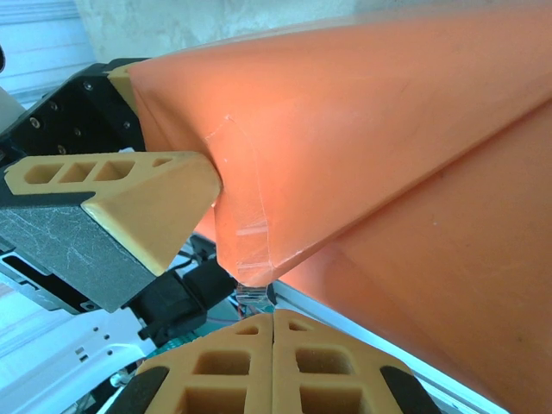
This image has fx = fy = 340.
Is the spot at pixel (17, 199) nearer than 20 cm to the camera or not? (Y/N)
Answer: Y
I want to know how far the spot at pixel (111, 137) is from the camera. Measure in centimetres. No need to be exact. Reply in plain English.
Answer: 19 cm.
Okay, the spot at pixel (76, 399) versus the spot at pixel (47, 241): which one's closer to the camera? Reply in plain English.
Answer: It's the spot at pixel (47, 241).
From the camera's point of view, which is nearer: the spot at pixel (192, 52) or the spot at pixel (306, 225)? Reply in plain English.
Answer: The spot at pixel (306, 225) is closest.
From this vantage point, how far off is the spot at pixel (319, 354) (centimetres)? No need to be exact. Reply in plain English.
Answer: About 7 cm.
Roughly how far is the spot at pixel (47, 241) from the spot at pixel (76, 399) in the actual scene (centimetres)? No need to be exact. Reply in plain English.
Answer: Roughly 37 cm in a straight line.
